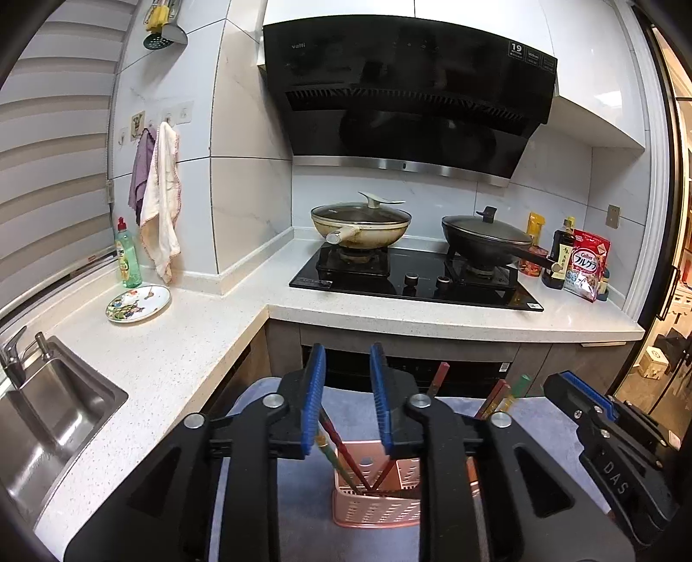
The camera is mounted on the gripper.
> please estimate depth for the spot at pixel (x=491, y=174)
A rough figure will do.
Maybe 0.88 m.
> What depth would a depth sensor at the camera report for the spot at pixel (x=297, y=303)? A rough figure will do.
It's about 0.64 m away.
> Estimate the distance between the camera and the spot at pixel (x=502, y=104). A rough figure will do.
Its depth is about 0.56 m.
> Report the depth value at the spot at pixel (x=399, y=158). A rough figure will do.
Estimated at 0.92 m.
